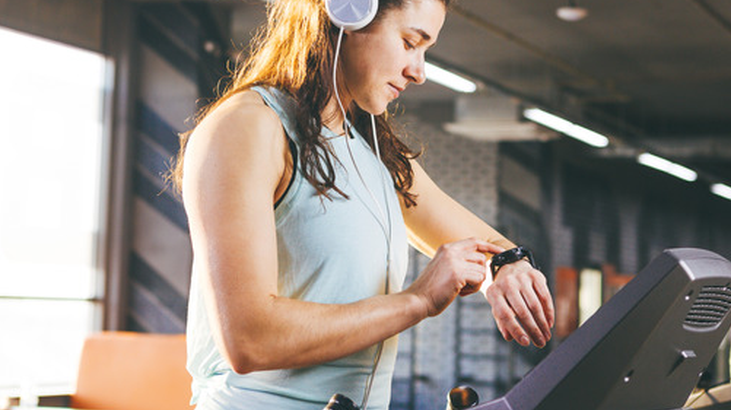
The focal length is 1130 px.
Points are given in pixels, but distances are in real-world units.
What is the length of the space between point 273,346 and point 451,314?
1228 cm

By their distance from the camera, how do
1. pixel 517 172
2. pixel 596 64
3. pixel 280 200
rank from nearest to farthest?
pixel 280 200 → pixel 596 64 → pixel 517 172

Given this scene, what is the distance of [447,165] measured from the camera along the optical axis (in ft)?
43.8

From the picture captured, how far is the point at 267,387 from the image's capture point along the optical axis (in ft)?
3.81

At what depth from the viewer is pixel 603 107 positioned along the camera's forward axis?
46.6ft

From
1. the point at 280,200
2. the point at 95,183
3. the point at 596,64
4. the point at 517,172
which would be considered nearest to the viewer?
the point at 280,200

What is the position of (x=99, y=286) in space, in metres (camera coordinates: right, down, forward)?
(-1.92, 0.59, 8.25)

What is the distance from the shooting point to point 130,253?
8397 mm

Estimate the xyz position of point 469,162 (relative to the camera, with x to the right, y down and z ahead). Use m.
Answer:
(1.23, -0.50, 13.28)

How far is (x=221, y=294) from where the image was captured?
1077 mm

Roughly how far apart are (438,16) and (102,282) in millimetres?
7316

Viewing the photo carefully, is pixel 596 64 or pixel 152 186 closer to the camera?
pixel 152 186

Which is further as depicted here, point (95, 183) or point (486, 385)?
point (486, 385)

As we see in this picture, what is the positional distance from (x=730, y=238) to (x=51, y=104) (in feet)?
56.9

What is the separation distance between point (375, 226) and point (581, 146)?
549 inches

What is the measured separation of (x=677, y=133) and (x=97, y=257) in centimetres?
982

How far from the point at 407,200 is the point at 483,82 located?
24.7 ft

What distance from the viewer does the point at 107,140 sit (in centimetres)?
830

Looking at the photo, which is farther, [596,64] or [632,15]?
[596,64]

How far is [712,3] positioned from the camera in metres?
8.78

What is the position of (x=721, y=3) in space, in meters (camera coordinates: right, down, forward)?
(2.81, -1.59, 8.76)

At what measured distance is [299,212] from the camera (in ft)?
3.86

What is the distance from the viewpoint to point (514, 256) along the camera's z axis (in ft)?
3.84
